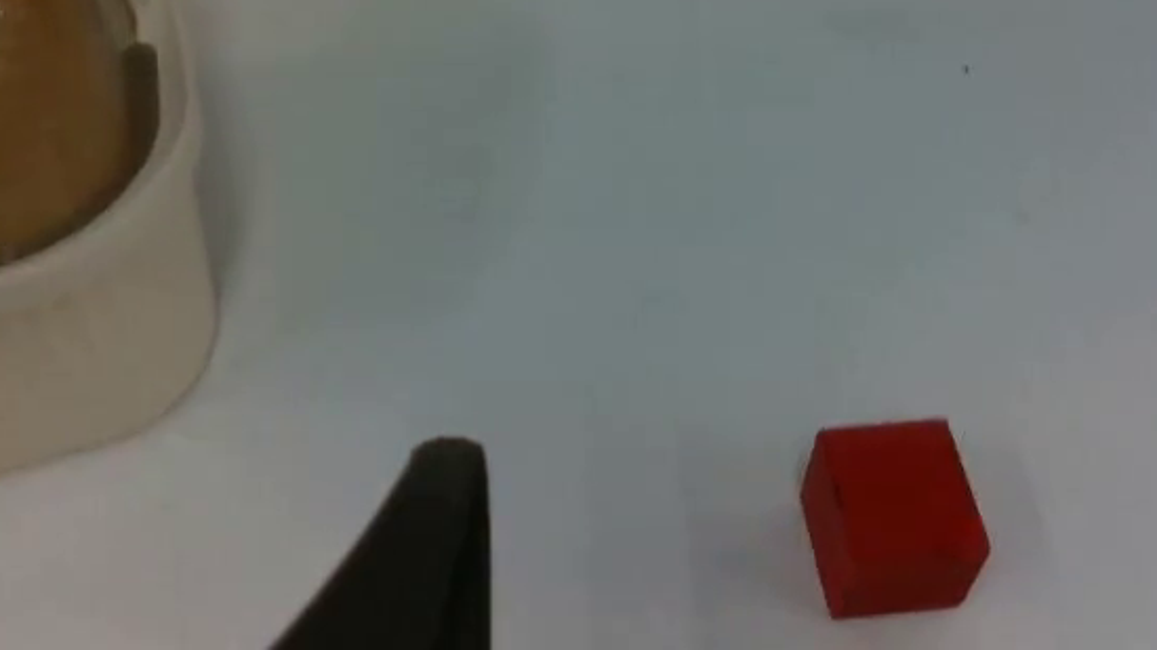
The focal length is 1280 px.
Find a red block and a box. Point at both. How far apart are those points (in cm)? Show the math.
Red block: pixel (895, 516), depth ≈ 45.5 cm
Box: pixel (17, 314), depth ≈ 43.8 cm
Offset across the image ≈ 31.1 cm
Depth offset = 45.5 - 43.8 = 1.7 cm
Total distance = sqrt(offset across the image^2 + depth offset^2) = sqrt(31.1^2 + 1.7^2) = 31.1 cm
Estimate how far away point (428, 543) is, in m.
0.09
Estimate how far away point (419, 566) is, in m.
0.09
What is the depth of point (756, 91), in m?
0.67
